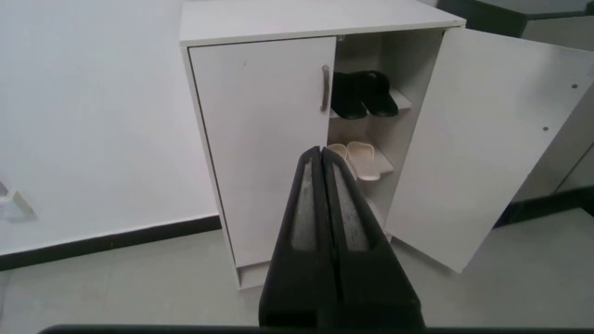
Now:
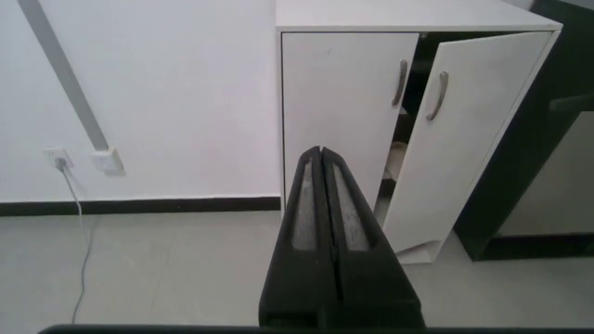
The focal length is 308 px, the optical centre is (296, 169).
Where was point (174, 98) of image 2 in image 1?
[82, 126]
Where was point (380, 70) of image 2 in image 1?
[303, 77]
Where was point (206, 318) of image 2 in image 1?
out of view
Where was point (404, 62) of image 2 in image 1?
[326, 67]
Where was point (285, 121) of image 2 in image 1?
[209, 141]
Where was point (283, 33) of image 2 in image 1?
[190, 48]
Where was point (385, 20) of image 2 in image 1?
[300, 26]
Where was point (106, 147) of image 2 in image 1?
[4, 192]
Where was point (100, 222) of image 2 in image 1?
[12, 277]
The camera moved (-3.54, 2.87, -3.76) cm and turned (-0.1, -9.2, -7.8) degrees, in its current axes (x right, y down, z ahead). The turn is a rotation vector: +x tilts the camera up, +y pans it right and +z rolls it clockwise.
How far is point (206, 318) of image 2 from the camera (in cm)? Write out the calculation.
Match in image 1: out of view, so can't triangulate
Depth by eye: about 84.3 cm
